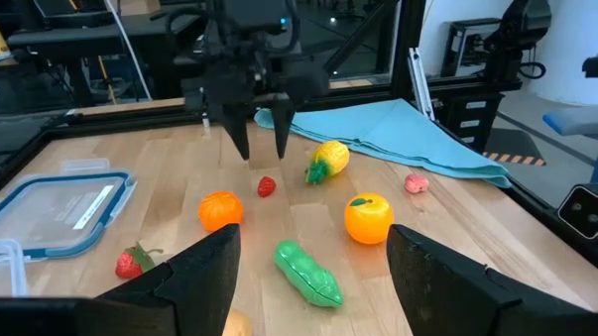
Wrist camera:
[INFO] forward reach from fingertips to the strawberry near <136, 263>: 177 mm
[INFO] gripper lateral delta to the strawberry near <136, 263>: 159 mm left
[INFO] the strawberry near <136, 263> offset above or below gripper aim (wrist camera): 132 mm down
